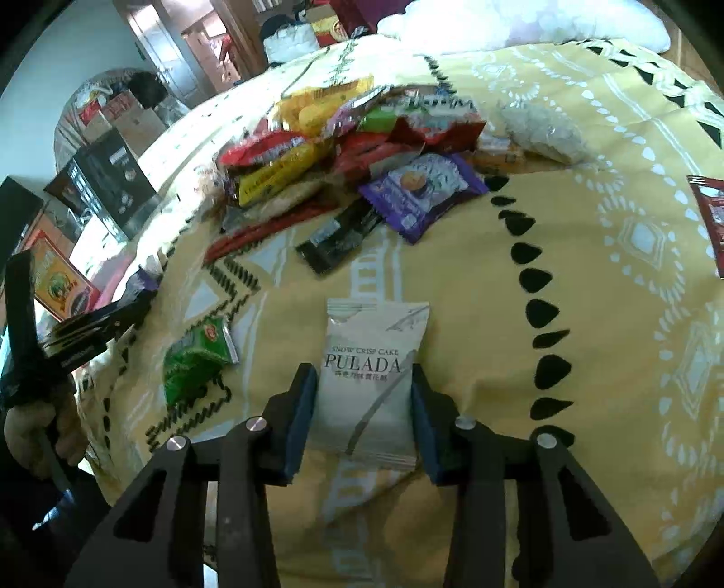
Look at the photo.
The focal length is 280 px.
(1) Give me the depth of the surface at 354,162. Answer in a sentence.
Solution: From where the picture was taken, the surface at 354,162 is about 160 mm away.
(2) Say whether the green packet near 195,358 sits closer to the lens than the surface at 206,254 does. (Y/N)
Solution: Y
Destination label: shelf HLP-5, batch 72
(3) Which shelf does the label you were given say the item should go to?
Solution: Shelf HLP-5
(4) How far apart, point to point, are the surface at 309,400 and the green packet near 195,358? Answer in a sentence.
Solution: The surface at 309,400 and the green packet near 195,358 sit about 75 mm from each other.
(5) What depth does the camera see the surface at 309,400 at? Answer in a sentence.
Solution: As far as I can tell, the surface at 309,400 is 102 mm from the camera.
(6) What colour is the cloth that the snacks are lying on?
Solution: The cloth is yellow with black and white patterns.
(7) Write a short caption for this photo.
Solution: A gripper closes in on a wrapped snack beside a heap of colourful packets.
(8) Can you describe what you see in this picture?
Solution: A gripper is positioned around a small snack packet on a patterned yellow cloth, with a pile of colourful snack packets behind it and another gripper held by a hand at the left.
